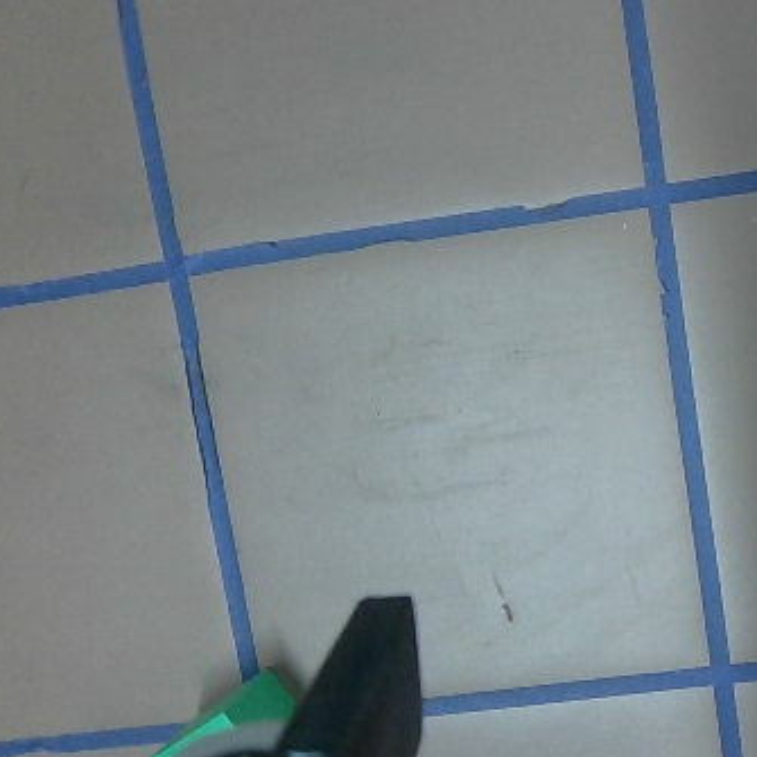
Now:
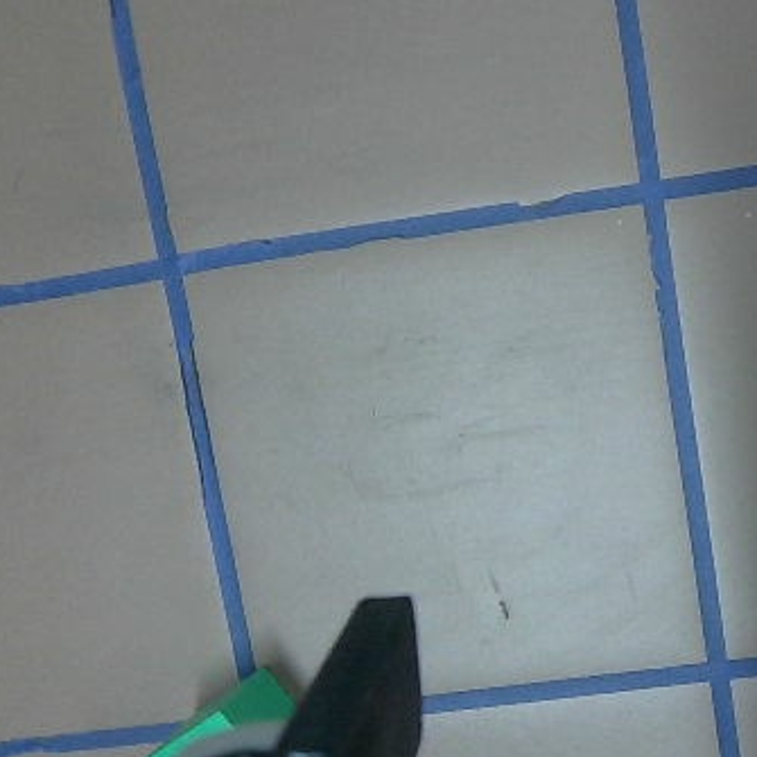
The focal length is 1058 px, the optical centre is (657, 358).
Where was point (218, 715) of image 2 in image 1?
[221, 716]
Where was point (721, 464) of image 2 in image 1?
[726, 468]
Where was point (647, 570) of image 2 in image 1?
[651, 573]
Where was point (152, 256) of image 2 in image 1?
[158, 257]
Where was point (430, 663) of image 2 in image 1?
[432, 665]
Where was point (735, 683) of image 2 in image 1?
[738, 687]
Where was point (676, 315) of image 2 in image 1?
[681, 318]
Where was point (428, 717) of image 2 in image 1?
[429, 719]
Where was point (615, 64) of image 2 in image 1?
[622, 68]
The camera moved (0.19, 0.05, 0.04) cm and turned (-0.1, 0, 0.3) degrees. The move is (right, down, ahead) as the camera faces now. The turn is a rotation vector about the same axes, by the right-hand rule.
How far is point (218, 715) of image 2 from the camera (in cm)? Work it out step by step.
Match in image 1: (221, 716)
Lens distortion: small
With the camera's turn undone = (221, 716) rotated by (0.1, 0, -0.3) degrees = (223, 716)
Parallax in x = 223 - 218 = 5 px, too small to triangulate
Estimated depth ~ 49.6 cm
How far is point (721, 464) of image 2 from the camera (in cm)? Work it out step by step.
Match in image 1: (726, 468)
Lens distortion: small
With the camera's turn undone = (726, 468) rotated by (0.1, 0, -0.3) degrees = (727, 466)
Parallax in x = 727 - 721 = 6 px, too small to triangulate
Estimated depth ~ 50.9 cm
